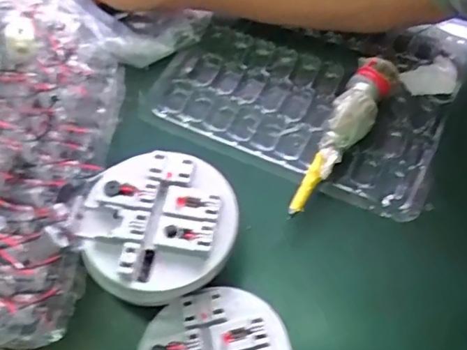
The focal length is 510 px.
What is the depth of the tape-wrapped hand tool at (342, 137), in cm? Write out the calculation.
Edges: (385, 59), (292, 215)
Real span parallel to the image plane ≈ 14.6 cm
Apparent span = sqrt((385 - 292)^2 + (215 - 59)^2) = 182 px
Depth = focal length * real span / apparent span = 510 * 14.6 / 182 = 40.9 cm
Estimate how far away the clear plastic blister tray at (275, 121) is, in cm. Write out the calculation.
Edges: (151, 86), (427, 196)
Real span parallel to the image plane ≈ 26.3 cm
Apparent span = sqrt((427 - 151)^2 + (196 - 86)^2) = 297 px
Depth = focal length * real span / apparent span = 510 * 26.3 / 297 = 45.2 cm
